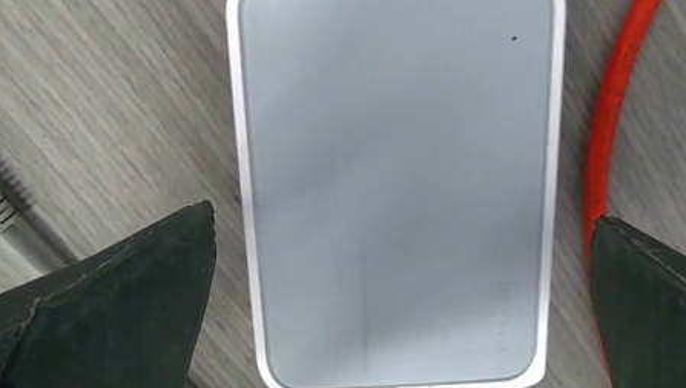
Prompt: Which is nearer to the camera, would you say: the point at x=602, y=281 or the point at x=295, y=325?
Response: point at x=602, y=281

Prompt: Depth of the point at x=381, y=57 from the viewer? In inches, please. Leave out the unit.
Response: 5.3

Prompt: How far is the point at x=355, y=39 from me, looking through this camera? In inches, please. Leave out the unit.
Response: 5.2

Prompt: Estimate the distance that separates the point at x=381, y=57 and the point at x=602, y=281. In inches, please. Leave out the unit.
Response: 2.5

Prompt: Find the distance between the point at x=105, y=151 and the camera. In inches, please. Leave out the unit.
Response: 6.6

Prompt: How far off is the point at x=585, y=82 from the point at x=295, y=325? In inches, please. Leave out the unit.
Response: 3.6

